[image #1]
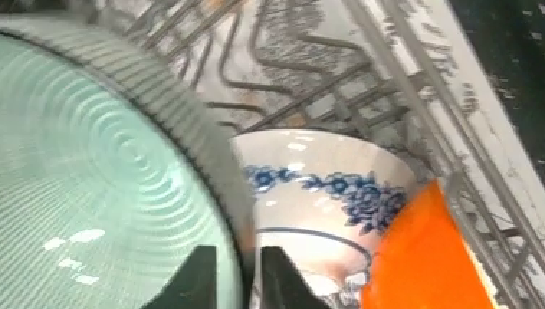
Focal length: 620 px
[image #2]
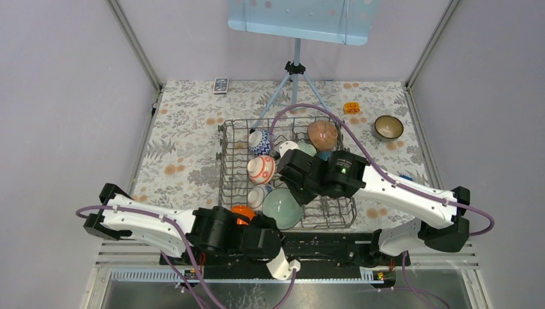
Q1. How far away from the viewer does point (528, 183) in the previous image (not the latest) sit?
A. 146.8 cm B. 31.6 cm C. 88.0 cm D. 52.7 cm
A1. B

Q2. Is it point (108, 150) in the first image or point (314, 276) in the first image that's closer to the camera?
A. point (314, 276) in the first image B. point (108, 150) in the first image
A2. B

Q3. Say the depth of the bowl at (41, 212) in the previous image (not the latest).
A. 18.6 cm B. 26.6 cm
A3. A

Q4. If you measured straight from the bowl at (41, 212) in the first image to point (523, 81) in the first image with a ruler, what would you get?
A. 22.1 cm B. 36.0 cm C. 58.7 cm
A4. A

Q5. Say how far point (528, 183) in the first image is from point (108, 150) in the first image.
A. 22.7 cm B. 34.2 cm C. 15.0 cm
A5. A

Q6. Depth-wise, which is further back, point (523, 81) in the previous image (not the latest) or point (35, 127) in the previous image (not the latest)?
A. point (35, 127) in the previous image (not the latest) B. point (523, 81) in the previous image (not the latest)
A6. B

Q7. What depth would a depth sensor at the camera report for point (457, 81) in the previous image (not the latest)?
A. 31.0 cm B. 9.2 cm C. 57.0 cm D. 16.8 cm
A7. A

